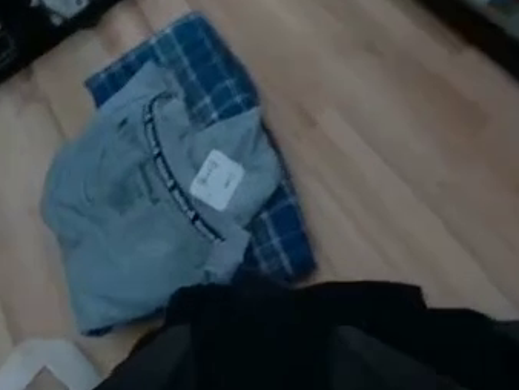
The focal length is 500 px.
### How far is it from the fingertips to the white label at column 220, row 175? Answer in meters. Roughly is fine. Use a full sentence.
The straight-line distance between the gripper tips and the white label at column 220, row 175 is 0.34 m.

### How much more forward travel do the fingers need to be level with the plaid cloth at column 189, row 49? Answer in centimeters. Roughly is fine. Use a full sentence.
Measured along the approach axis, the fingertips are short of the plaid cloth at column 189, row 49 by 42 cm.

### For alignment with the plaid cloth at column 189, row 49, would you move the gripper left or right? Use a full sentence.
Aligning the TCP with the plaid cloth at column 189, row 49 requires a shift to the left.

